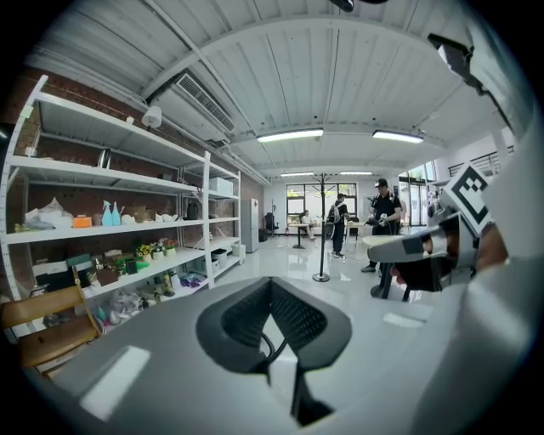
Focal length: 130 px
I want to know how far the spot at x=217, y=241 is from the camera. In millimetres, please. 2022 millimetres
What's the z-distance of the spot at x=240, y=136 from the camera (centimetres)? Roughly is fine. 236 centimetres
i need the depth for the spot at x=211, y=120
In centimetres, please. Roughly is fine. 157 centimetres
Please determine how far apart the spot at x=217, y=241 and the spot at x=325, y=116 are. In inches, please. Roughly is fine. 112 inches
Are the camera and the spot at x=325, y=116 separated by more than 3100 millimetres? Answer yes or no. no
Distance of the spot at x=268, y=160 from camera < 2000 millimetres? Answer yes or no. no
